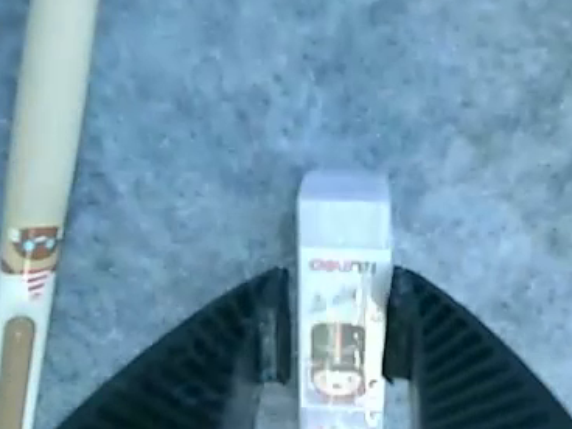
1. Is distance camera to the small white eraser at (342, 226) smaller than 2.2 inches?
Nope.
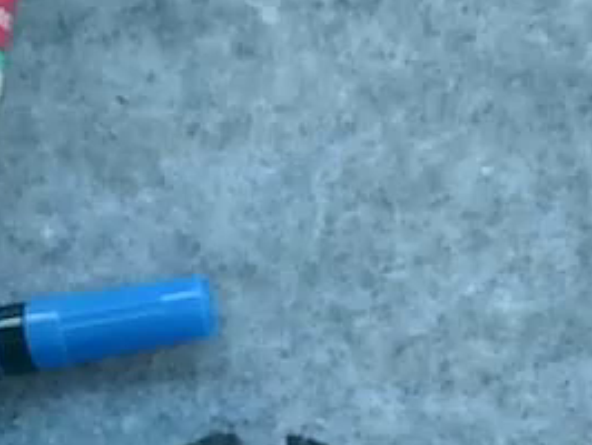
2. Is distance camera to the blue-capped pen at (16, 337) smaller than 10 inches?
Yep.
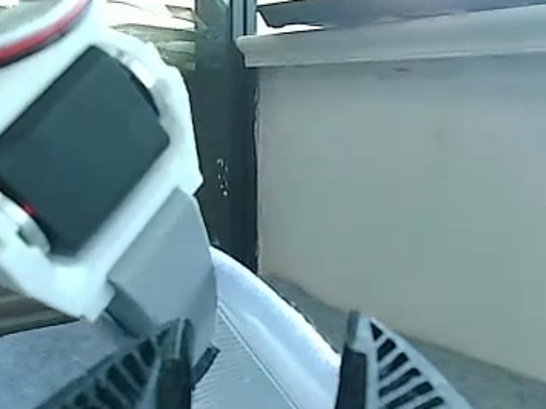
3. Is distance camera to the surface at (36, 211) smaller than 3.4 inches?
Nope.
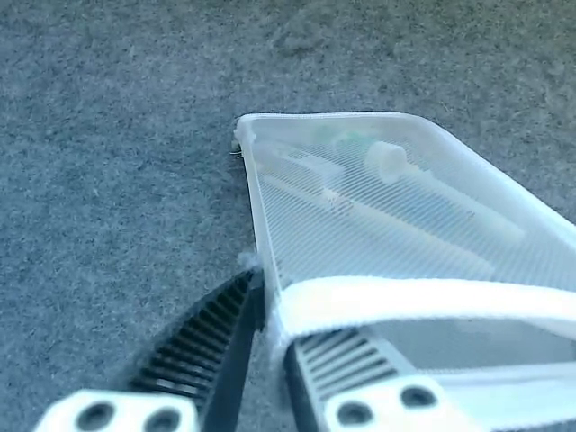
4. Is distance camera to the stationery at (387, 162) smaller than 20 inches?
Yep.
